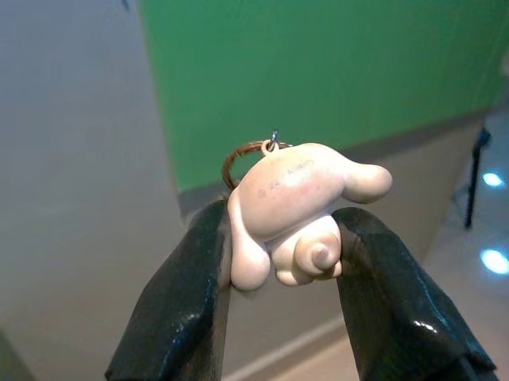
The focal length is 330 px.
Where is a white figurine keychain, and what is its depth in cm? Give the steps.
Pixel: (281, 204)
Edges: (304, 144), (315, 278)
Size in pixels = √((315 - 304)² + (278 - 144)²) = 134 px
True size ≈ 3.6 cm
Distance = focal length × true size / size in pixels = 330 × 3.6 / 134 = 8.9 cm
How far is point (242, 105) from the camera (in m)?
0.379
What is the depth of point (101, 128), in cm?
32.3
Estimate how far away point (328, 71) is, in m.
0.413
